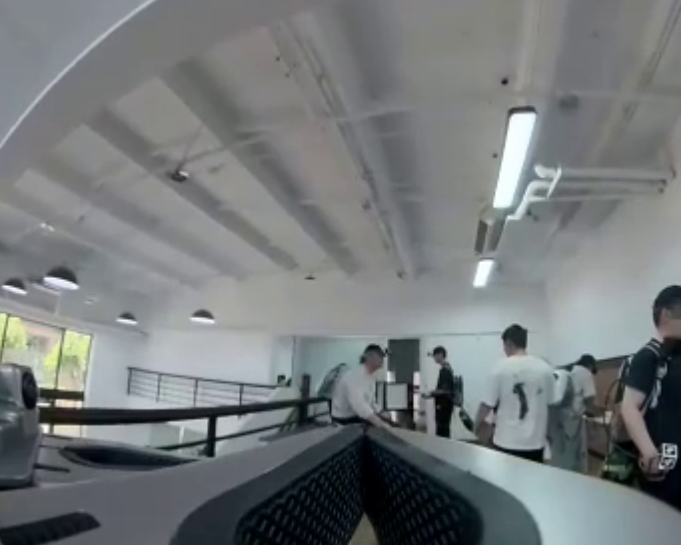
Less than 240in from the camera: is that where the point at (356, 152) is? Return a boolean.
true

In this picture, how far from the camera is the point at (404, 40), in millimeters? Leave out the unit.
1764

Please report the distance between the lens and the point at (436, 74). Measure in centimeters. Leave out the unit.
197.8

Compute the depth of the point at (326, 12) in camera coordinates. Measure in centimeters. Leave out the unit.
163.3

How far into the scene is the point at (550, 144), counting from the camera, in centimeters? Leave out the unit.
218.0

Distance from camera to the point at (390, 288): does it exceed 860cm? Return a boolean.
false

